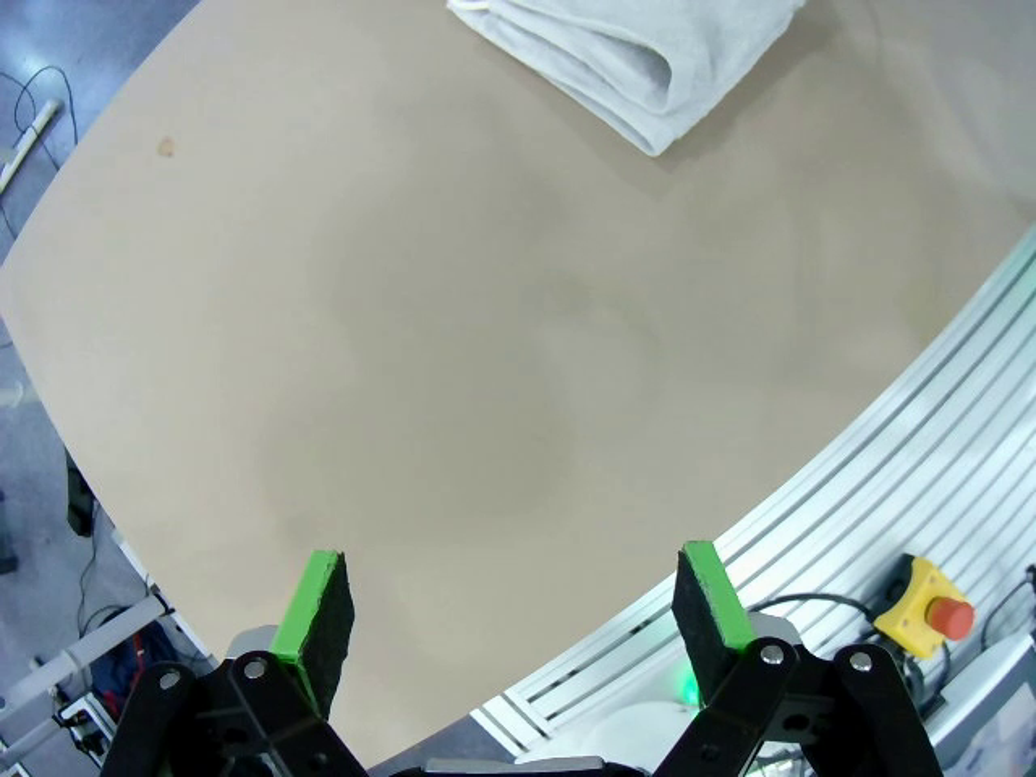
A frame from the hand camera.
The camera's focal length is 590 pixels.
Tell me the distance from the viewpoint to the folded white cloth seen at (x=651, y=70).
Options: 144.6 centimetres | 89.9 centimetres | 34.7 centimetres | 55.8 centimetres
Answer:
34.7 centimetres
